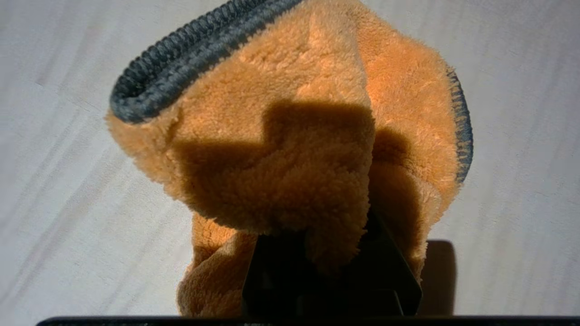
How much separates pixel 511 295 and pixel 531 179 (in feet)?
0.168

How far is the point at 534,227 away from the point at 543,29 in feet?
0.290

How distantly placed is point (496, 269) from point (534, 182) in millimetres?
42

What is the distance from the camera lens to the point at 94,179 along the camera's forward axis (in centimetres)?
13.9

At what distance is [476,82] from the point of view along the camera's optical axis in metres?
0.130

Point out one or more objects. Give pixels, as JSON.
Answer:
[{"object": "cloth", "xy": [290, 149]}]

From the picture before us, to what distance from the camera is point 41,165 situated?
14.1 centimetres

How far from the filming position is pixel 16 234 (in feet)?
0.459

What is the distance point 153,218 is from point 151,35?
0.088 metres

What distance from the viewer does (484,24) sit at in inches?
5.17

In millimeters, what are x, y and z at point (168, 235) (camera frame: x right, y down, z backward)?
(-57, 33, -135)

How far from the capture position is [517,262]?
4.95 inches

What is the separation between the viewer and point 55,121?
14.1 cm

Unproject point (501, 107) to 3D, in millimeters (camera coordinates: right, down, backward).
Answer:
(95, -26, -129)

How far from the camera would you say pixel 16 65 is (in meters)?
0.144
